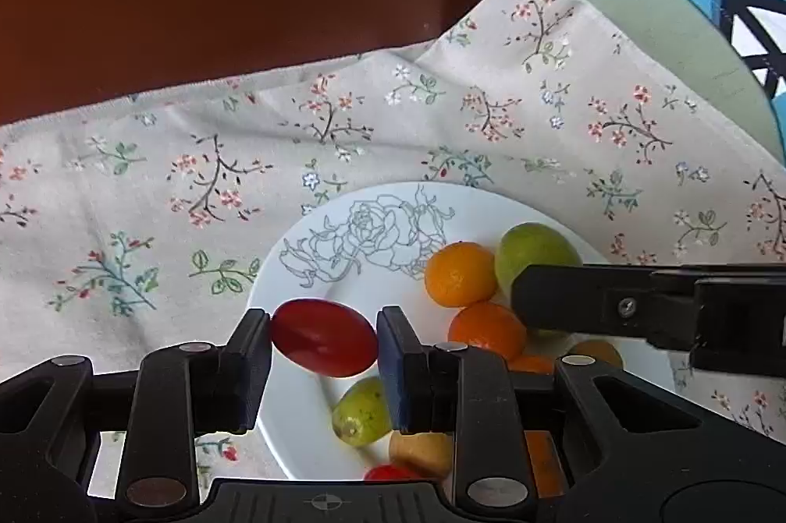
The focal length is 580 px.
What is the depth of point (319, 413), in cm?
20.9
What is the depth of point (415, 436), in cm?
19.0
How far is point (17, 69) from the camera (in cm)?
26.6
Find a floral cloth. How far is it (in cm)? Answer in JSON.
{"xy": [112, 233], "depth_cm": 26.4}
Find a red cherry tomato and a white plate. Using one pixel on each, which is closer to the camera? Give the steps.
Red cherry tomato: pixel (320, 334), depth ≈ 14.8 cm
White plate: pixel (359, 254), depth ≈ 27.4 cm
Depths: 14.8 < 27.4
Answer: red cherry tomato
